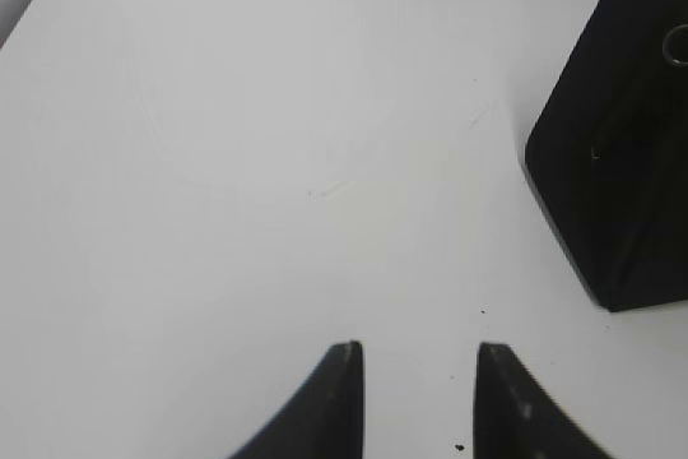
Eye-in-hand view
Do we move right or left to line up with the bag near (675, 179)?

Right.

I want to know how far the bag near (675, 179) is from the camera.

Around 0.313 m.

